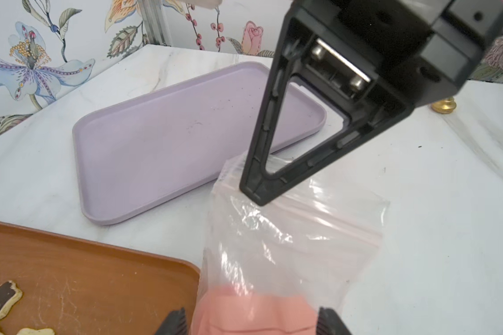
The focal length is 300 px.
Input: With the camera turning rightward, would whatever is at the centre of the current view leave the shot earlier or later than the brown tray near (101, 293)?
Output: later
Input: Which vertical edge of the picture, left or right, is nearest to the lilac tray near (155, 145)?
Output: left
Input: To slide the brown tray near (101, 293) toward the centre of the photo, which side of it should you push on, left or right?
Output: left
